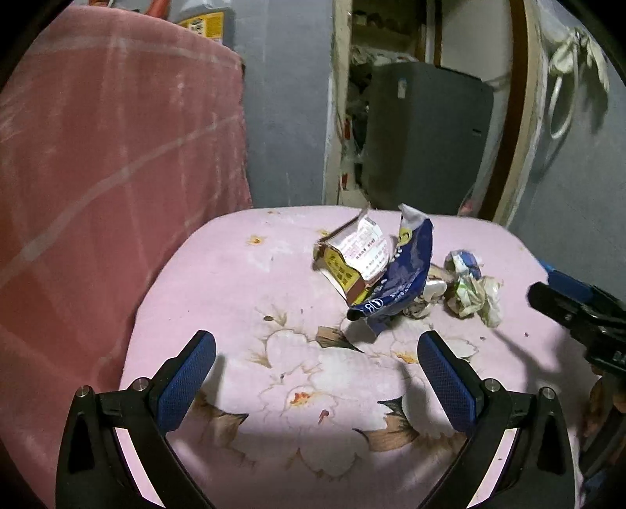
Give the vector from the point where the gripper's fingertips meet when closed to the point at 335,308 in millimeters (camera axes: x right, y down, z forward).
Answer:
(16, -3, 41)

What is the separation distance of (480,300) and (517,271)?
0.118 meters

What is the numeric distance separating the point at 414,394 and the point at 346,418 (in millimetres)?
42

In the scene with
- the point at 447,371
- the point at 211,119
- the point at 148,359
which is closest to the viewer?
the point at 447,371

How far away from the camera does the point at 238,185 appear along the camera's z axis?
44.5cm

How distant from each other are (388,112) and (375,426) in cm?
124.4

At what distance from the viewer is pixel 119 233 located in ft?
0.454

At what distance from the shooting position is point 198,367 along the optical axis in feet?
0.287

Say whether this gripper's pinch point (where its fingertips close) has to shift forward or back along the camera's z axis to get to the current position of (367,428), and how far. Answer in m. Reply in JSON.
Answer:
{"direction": "back", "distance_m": 0.030}

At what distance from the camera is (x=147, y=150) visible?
6.11 inches

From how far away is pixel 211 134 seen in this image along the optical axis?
28.6cm

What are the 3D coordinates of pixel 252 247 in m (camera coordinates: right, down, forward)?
(-0.055, -0.015, 0.210)

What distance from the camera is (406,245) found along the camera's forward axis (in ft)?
0.628

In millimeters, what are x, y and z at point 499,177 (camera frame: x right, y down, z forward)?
(742, -346, 702)

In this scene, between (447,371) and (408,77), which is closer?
(447,371)

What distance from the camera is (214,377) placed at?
11.8 cm

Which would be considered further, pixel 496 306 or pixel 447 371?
pixel 496 306

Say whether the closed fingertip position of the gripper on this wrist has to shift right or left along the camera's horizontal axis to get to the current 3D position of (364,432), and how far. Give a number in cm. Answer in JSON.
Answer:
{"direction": "right", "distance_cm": 2.6}

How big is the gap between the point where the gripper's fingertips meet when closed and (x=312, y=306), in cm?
3.9

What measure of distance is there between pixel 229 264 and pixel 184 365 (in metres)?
0.127

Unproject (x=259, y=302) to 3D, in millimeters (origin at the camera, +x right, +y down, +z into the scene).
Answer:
(-38, 28, 166)

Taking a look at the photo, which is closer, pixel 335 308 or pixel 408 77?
pixel 335 308

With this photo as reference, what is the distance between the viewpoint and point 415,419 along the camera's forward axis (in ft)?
0.335

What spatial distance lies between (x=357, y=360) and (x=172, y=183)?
0.242 metres

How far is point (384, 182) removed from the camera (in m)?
1.166

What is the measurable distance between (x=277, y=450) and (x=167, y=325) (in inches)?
4.49

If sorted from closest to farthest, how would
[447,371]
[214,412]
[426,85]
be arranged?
[447,371] → [214,412] → [426,85]
